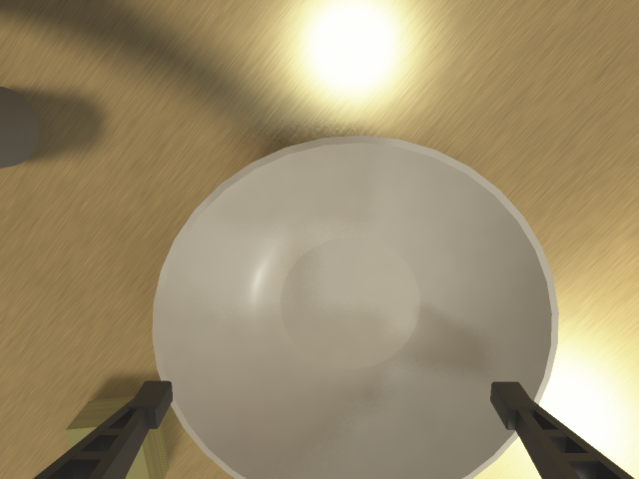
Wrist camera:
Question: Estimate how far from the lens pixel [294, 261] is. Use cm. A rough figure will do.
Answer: approx. 28 cm

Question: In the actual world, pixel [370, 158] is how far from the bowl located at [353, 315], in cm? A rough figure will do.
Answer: approx. 9 cm

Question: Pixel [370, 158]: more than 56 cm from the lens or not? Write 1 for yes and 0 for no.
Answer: 0

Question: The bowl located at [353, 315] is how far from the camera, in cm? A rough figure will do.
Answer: approx. 28 cm

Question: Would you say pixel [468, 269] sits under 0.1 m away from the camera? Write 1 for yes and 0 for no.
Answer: 0

